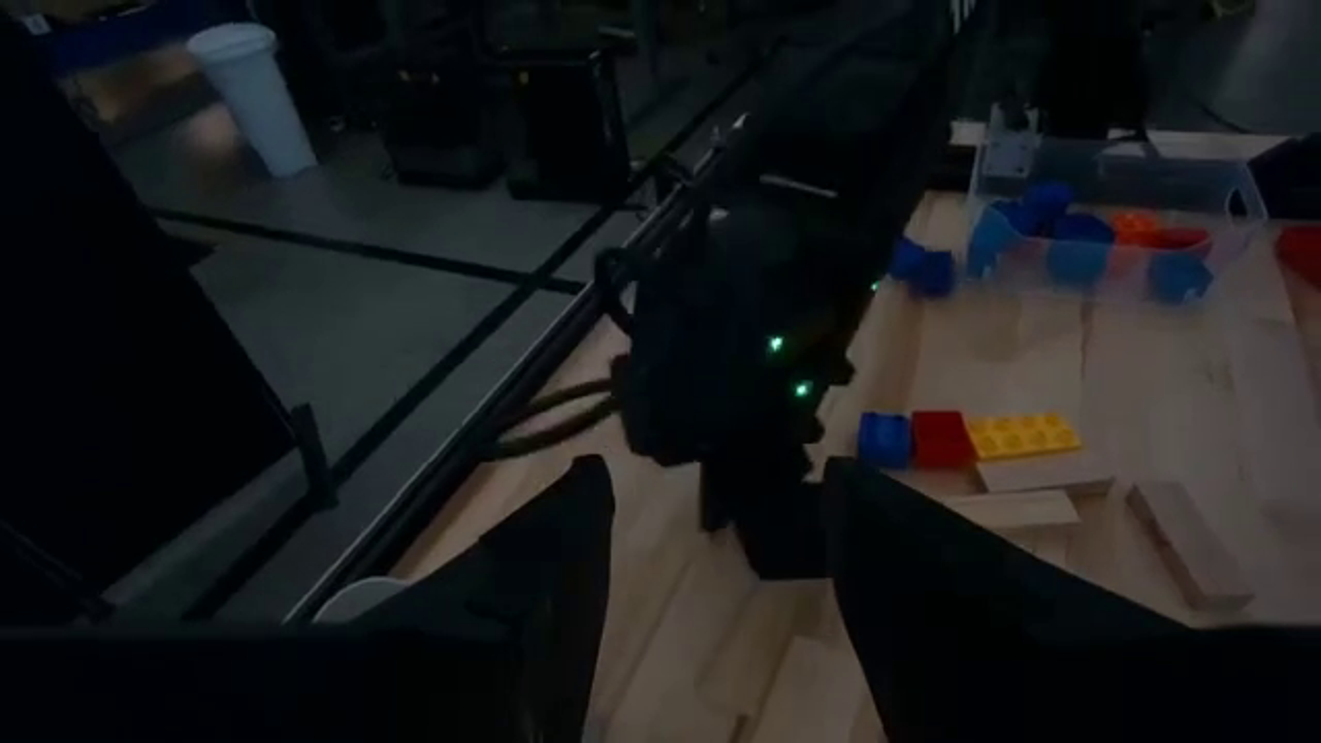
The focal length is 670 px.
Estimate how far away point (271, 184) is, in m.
3.213
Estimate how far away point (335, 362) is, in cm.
206.0
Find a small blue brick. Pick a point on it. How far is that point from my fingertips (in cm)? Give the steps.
Where the fingertips would meet: at (726, 494), depth ~ 11.0 cm
Small blue brick: at (882, 430), depth ~ 44.2 cm
Forward = object depth - fingertip depth = 44.2 - 11.0 = 33.2 cm
Right of the fingertips ~ 13.4 cm
Down from the fingertips ~ 1.6 cm
Distance = sqrt(forward**2 + right**2 + down**2) = sqrt(33.2**2 + 13.4**2 + 1.6**2) = 35.8 cm
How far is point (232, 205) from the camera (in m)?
3.081
